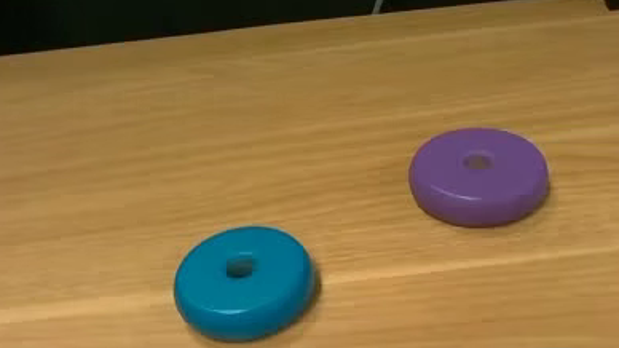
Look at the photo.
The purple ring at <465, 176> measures 0.075 m across.
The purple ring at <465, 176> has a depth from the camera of 0.338 m.
